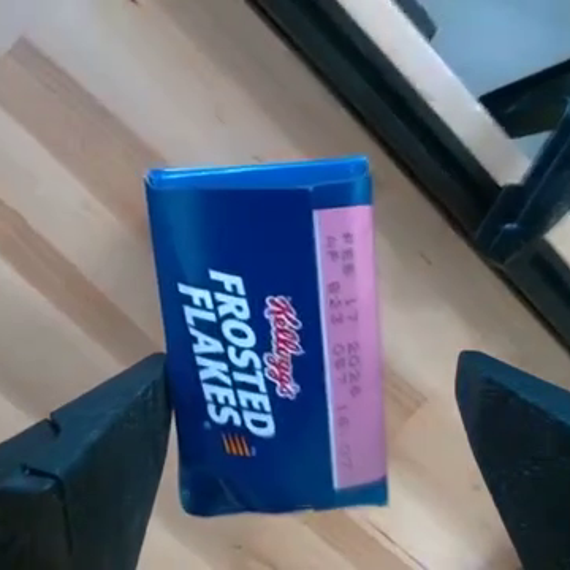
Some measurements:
[request] By how much should the gripper move forward to bring its tips level with the black rail at x=436, y=192? Give it in mm. Answer in a sentence.
[reply] The approach-axis offset between the TCP and the black rail at x=436, y=192 is 112 mm.
[request] Alignment to the black rail at x=436, y=192, two components please: lateral and vertical. Give it in mm. Answer in a sentence.
[reply] To aim the arm at the black rail at x=436, y=192, jog it 55 mm right and 19 mm up.
[request] Need the left-right offset of the blue box at x=265, y=380 wrt the fingertips. Give it in mm. Answer in a sentence.
[reply] The side offset from the fingertips to the blue box at x=265, y=380 works out to 12 mm left.
